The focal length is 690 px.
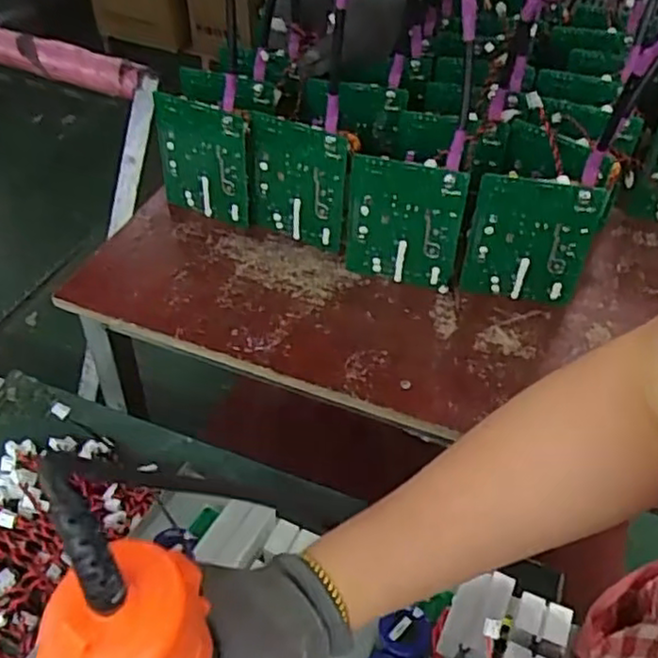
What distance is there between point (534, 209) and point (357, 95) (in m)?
0.253

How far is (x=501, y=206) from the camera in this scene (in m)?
0.697

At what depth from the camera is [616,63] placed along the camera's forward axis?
0.894 m

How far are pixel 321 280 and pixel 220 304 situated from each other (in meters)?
0.121

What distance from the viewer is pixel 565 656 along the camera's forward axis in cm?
42.9

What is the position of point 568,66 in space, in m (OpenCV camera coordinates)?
(0.315, -0.344, 0.901)

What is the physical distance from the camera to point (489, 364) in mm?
709

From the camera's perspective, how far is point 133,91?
996 millimetres

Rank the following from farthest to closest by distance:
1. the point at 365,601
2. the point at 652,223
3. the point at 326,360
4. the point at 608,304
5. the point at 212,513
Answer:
the point at 652,223 → the point at 608,304 → the point at 326,360 → the point at 212,513 → the point at 365,601

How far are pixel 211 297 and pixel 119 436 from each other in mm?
177

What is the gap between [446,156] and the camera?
2.349 ft

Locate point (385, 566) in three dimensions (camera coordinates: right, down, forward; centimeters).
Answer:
(2.6, 11.0, 32.0)

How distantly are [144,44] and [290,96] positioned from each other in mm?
1805

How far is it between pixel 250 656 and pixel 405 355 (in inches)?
18.57

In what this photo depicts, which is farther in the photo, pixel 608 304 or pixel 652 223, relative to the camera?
pixel 652 223

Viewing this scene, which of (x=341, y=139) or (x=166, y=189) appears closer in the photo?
(x=341, y=139)

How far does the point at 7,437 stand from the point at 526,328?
0.551 metres

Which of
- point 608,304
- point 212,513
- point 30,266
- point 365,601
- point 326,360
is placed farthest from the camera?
point 30,266

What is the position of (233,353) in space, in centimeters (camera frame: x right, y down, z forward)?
(-9.9, 2.5, 70.8)

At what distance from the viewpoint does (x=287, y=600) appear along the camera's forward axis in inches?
11.73

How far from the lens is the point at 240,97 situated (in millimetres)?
783

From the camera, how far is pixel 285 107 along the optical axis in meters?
0.828
